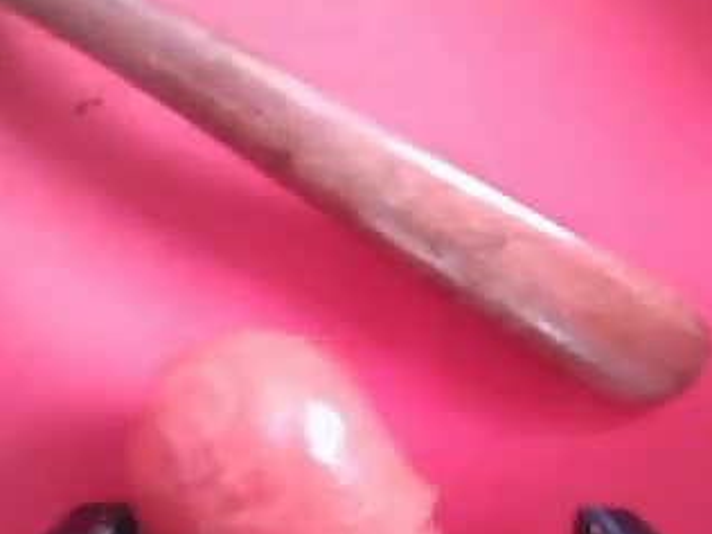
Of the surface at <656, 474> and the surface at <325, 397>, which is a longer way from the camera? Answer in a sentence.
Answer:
Of the surface at <656, 474> and the surface at <325, 397>, the camera is farther from the surface at <656, 474>.
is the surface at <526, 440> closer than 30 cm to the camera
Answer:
yes
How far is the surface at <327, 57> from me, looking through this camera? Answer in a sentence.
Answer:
From the viewpoint of this photo, the surface at <327, 57> is 12.9 cm away.
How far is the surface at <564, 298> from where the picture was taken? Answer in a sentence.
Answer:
The surface at <564, 298> appears at a camera distance of 13.0 cm.
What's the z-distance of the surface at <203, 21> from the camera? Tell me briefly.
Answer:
The surface at <203, 21> sits 12.5 cm from the camera.
